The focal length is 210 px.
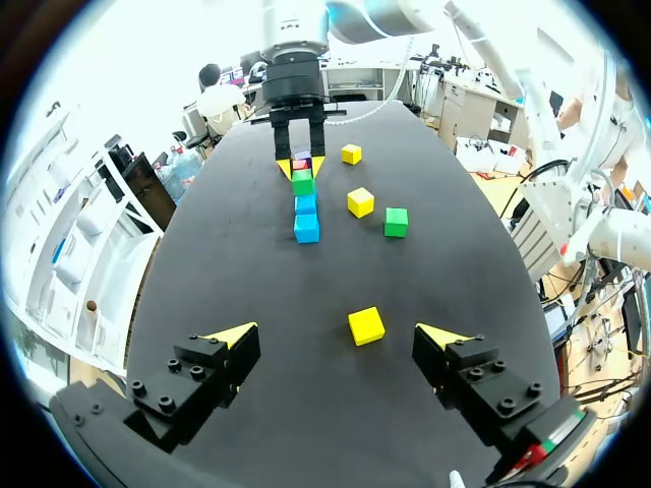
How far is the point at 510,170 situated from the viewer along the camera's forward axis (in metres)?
1.544

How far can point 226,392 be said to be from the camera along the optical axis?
0.207 ft

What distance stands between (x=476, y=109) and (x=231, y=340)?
2.245 m

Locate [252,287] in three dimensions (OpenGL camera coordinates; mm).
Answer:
(-112, -53, -273)

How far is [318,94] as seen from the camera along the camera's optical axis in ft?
0.674

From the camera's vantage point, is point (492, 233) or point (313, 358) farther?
point (492, 233)

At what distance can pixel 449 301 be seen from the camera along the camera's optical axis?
0.237m

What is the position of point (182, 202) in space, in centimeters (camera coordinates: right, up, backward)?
(-37.2, 11.1, -41.6)

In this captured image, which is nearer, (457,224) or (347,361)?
(347,361)

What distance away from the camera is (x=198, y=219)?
1.218ft

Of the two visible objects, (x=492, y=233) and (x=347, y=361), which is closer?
(x=347, y=361)

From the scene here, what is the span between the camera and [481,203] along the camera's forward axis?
0.334 metres

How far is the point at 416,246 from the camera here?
0.291 metres

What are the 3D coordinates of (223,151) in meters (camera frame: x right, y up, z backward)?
(-0.346, 0.298, -0.548)

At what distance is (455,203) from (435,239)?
103 millimetres

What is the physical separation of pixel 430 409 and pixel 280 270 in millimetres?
257

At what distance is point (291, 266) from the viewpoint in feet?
0.944

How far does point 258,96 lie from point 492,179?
2866mm

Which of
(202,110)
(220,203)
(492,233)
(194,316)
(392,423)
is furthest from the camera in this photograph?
(202,110)

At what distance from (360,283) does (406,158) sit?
0.321 meters

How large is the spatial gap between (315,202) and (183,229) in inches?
11.09

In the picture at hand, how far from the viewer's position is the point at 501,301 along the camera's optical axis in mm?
224

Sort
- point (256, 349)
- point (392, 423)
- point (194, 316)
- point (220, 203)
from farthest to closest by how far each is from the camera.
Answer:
point (220, 203) > point (194, 316) > point (392, 423) > point (256, 349)
